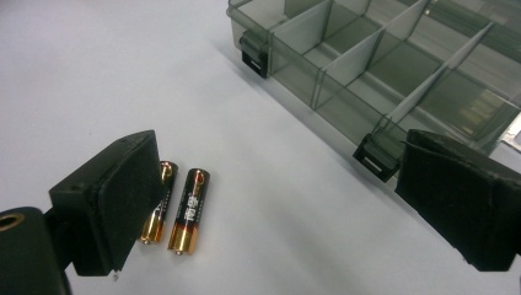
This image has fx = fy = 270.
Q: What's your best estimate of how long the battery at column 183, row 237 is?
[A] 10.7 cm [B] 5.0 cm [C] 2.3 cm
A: [B]
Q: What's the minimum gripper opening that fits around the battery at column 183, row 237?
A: 1.3 cm.
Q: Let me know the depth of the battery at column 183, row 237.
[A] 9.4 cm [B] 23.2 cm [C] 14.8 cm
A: [C]
